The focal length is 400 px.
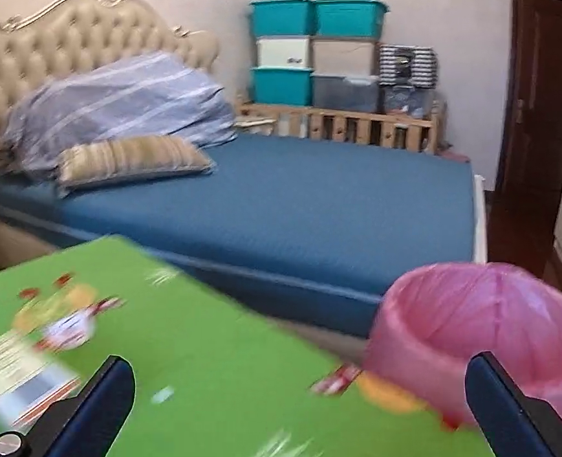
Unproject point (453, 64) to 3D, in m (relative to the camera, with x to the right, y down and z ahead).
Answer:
(1.639, -1.612, 3.391)

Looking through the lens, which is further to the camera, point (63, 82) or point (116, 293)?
point (63, 82)

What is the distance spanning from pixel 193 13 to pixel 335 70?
1.248 m

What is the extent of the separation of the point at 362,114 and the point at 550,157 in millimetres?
1796

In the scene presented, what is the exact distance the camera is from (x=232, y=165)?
5.275 feet

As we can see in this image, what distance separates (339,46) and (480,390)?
334.9 centimetres

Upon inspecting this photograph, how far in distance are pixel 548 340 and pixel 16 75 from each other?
2.176m

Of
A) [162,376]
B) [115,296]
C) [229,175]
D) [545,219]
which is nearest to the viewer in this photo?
[162,376]

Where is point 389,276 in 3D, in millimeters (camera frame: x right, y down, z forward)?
(210, 93, 758)

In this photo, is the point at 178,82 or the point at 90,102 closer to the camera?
the point at 90,102

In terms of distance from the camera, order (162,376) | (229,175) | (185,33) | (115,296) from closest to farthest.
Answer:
1. (162,376)
2. (115,296)
3. (229,175)
4. (185,33)

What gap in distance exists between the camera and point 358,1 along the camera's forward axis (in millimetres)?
2819

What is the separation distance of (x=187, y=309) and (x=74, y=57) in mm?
2048

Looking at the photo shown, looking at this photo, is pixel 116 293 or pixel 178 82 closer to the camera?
pixel 116 293

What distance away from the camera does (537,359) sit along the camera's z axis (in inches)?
15.04

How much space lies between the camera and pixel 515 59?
114.57 inches

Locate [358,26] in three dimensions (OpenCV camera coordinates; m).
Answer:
(0.605, -1.640, 2.897)

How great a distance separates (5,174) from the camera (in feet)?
4.944

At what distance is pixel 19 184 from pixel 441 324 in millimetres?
1610

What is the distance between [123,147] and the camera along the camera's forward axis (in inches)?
51.48

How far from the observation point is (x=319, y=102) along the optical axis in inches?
128.42

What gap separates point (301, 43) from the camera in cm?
316.2

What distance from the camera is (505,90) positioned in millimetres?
3214
